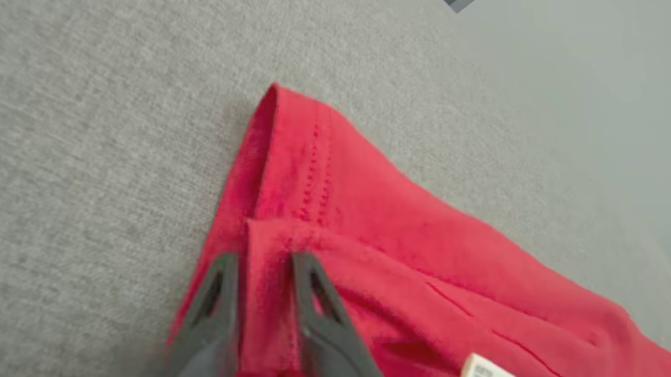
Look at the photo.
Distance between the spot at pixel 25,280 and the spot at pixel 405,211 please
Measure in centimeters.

Around 11.0cm, point to point.

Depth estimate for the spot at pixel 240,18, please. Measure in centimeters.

It's roughly 15.0cm from the lens.

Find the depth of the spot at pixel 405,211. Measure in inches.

Looks like 5.6in.

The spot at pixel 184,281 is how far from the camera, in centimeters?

About 9.8cm from the camera.

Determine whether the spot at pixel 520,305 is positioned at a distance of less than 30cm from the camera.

Yes

